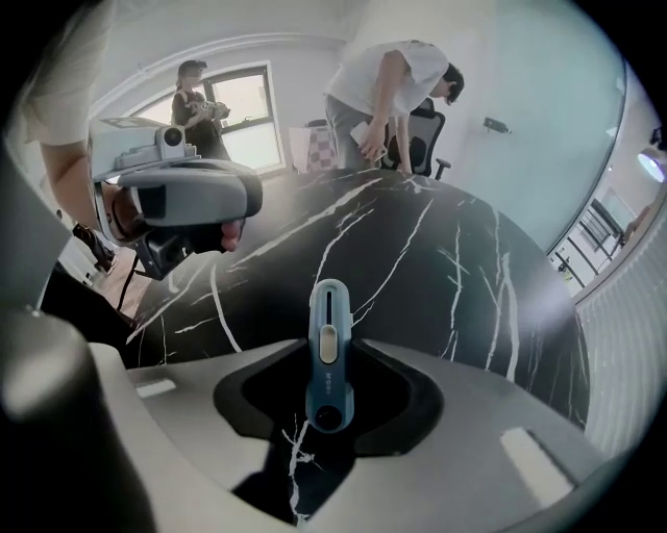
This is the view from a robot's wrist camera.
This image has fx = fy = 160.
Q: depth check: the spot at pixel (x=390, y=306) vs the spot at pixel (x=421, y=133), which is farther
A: spot at pixel (x=421, y=133)
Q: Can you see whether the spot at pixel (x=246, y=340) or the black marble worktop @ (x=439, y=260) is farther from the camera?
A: black marble worktop @ (x=439, y=260)
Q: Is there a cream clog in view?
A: No
